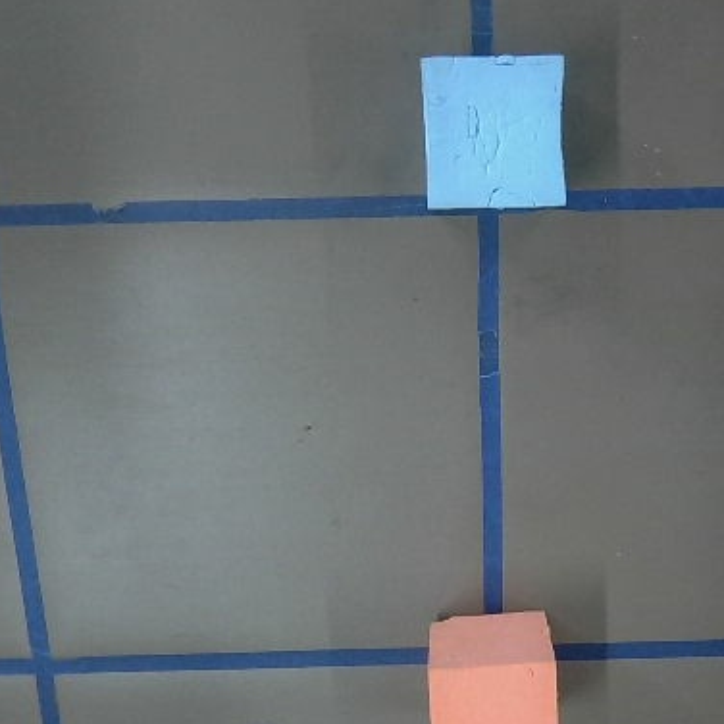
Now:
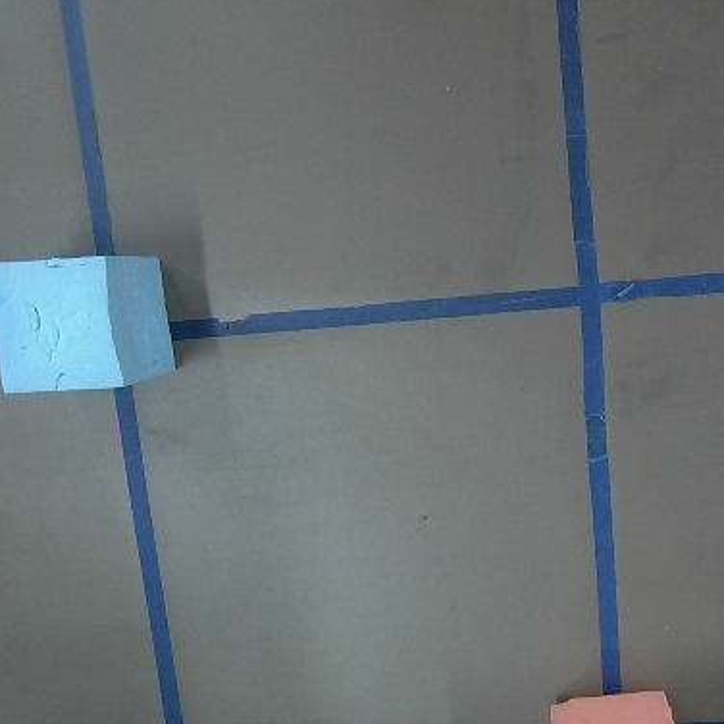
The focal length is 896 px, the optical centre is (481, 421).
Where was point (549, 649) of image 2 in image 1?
[432, 567]
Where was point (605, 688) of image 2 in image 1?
[486, 607]
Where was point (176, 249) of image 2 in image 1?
[50, 123]
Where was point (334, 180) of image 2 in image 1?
[222, 60]
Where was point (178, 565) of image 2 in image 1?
[43, 467]
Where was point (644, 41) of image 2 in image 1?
out of view
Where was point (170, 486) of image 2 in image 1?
[36, 382]
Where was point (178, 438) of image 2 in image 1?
[45, 331]
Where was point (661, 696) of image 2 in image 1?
[541, 616]
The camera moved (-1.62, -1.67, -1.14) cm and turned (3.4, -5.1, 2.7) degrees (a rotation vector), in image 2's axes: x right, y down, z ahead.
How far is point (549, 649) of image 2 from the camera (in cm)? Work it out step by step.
Match in image 1: (432, 567)
Lens distortion: small
With the camera's turn undone = (432, 567) rotated by (-3.4, 5.1, -2.7) degrees = (520, 622)
Parallax in x = 520 - 549 = -29 px
Pixels from centre = 520 - 481 = 39 px
Depth = (focal length · move right - pixels from centre · move ahead) / parallax = (896 · (-1.62) - 39 · (-1.14)) / (-29) = (-1451.52 - (-44.46)) / (-29) = -1407.06 / (-29) = 48.5 cm
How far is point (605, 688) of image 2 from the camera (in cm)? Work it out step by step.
Match in image 1: (486, 607)
Lens distortion: small
With the camera's turn undone = (486, 607) rotated by (-3.4, 5.1, -2.7) degrees = (577, 662)
Parallax in x = 577 - 605 = -28 px
Pixels from centre = 577 - 481 = 96 px
Depth = (focal length · move right - pixels from centre · move ahead) / parallax = (896 · (-1.62) - 96 · (-1.14)) / (-28) = (-1451.52 - (-109.44)) / (-28) = -1342.08 / (-28) = 47.9 cm
